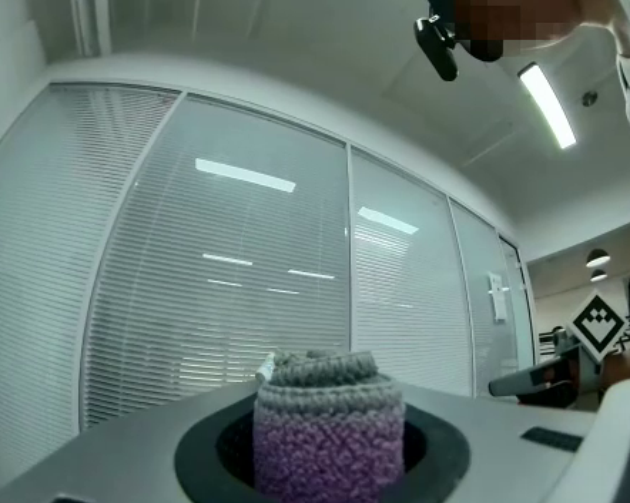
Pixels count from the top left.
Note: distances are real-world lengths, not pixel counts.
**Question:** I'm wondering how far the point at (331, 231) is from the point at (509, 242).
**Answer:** 292.1 cm.

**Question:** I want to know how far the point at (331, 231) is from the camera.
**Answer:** 111.0 cm.

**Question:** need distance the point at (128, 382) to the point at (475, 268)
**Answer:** 236.7 cm.

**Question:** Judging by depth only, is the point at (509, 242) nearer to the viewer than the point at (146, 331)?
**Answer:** No.

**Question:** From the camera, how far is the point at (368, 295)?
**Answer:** 105.9 cm.

